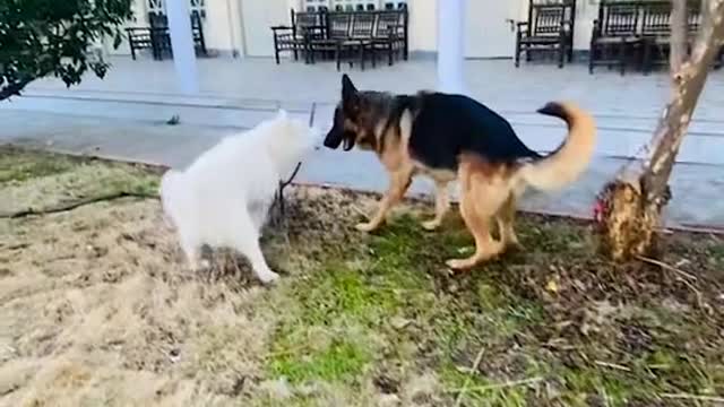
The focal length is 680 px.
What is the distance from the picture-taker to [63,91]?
7730 mm

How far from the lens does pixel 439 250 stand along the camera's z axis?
3121 millimetres

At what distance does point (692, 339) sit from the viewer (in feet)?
7.73

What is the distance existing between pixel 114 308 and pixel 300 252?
2.78 feet

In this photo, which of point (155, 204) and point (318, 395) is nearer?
point (318, 395)

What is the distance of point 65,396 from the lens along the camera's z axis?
2.23 m

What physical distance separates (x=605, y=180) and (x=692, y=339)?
168cm

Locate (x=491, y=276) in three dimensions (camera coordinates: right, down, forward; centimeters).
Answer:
(54, 30, 285)

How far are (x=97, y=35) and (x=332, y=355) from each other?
13.6 ft

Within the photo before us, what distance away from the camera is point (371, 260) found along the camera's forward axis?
10.0 feet

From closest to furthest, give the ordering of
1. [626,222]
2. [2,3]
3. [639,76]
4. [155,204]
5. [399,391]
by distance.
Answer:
[399,391] < [626,222] < [155,204] < [2,3] < [639,76]

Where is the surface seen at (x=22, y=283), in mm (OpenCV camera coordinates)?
(-1501, 352, 3016)

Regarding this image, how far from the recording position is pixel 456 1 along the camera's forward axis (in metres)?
4.85

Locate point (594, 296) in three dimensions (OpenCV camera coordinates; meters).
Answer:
(0.90, 0.36, 2.64)

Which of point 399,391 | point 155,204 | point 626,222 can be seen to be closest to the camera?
point 399,391

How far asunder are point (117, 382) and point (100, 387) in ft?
0.18

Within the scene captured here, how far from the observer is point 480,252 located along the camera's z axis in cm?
288

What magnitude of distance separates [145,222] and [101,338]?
3.79 feet

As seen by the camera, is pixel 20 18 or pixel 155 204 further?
pixel 20 18

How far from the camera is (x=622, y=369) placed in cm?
223

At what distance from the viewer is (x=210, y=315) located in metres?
2.69

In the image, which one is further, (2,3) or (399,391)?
(2,3)

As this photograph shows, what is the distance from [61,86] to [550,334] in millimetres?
7320
